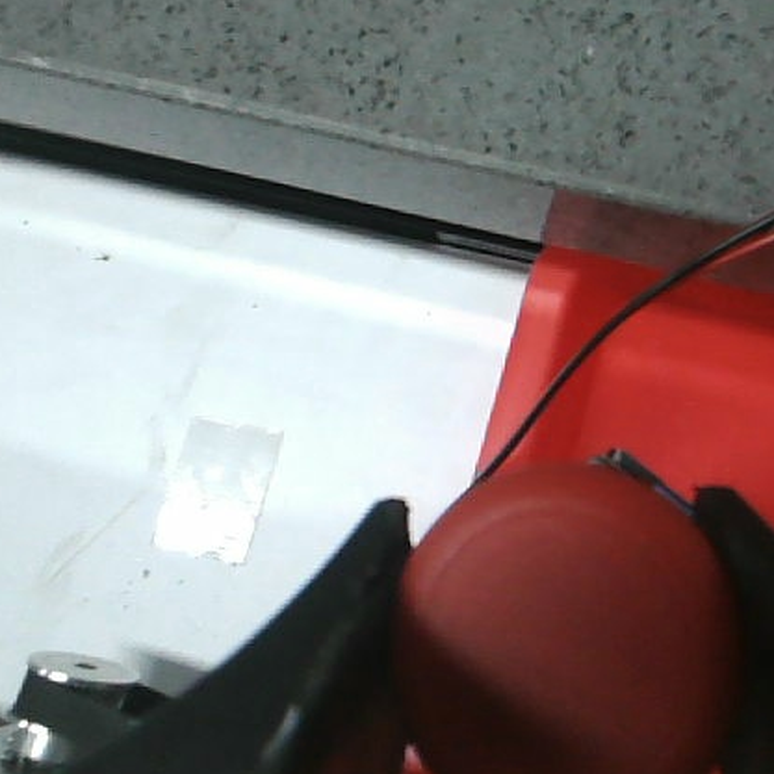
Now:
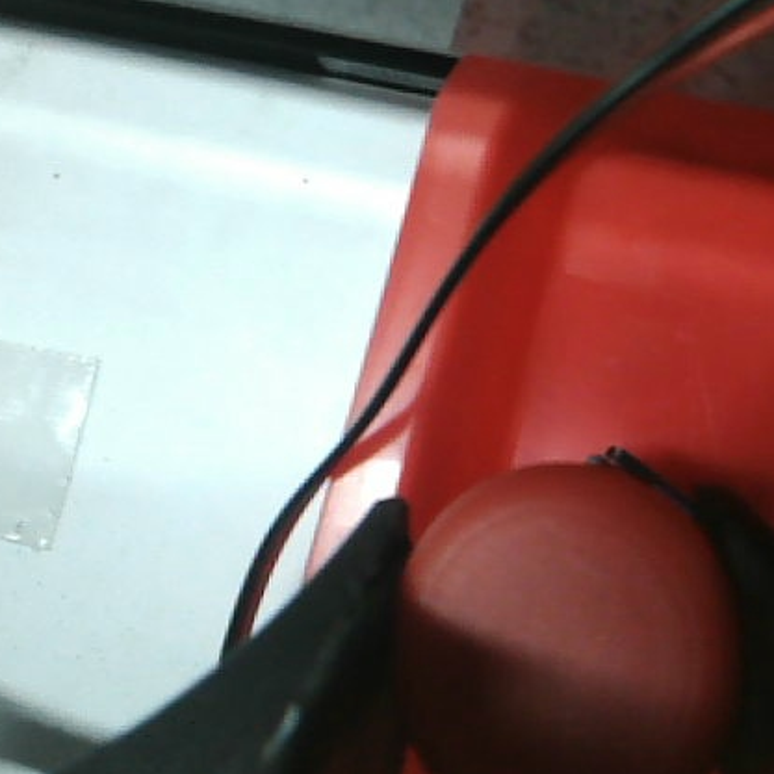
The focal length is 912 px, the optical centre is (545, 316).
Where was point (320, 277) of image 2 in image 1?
[436, 379]
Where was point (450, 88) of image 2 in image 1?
[541, 262]
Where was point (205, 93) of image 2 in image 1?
[359, 254]
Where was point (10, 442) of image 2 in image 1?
[216, 489]
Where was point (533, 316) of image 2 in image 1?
[582, 407]
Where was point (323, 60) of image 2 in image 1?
[440, 234]
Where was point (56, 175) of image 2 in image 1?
[253, 306]
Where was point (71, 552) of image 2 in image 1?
[259, 565]
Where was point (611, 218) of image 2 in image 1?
[633, 344]
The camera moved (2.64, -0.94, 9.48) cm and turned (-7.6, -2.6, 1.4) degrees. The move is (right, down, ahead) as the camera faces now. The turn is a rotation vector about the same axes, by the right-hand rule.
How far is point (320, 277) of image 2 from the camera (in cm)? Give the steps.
Match in image 1: (436, 379)
Lens distortion: small
With the camera's turn undone = (436, 379) rotated by (7.6, 2.6, -1.4) degrees = (478, 260)
Shift in x = 478 − 320 = 158 px
Pixels from centre = 478 − 545 = -67 px
Depth = (focal length × move right − pixels from centre × move ahead) / shift = (912 × 2.64 − (-67) × 9.48) / 158 = (2407.68 − (-635.16)) / 158 = 3042.84 / 158 = 19.3 cm
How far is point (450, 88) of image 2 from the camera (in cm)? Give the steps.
Match in image 1: (541, 262)
Lens distortion: small
With the camera's turn undone = (541, 262) rotated by (7.6, 2.6, -1.4) degrees = (580, 138)
Shift in x = 580 − 450 = 130 px
Pixels from centre = 580 − 545 = 35 px
Depth = (focal length × move right − pixels from centre × move ahead) / shift = (912 × 2.64 − 35 × 9.48) / 130 = (2407.68 − 331.8) / 130 = 2075.88 / 130 = 16.0 cm
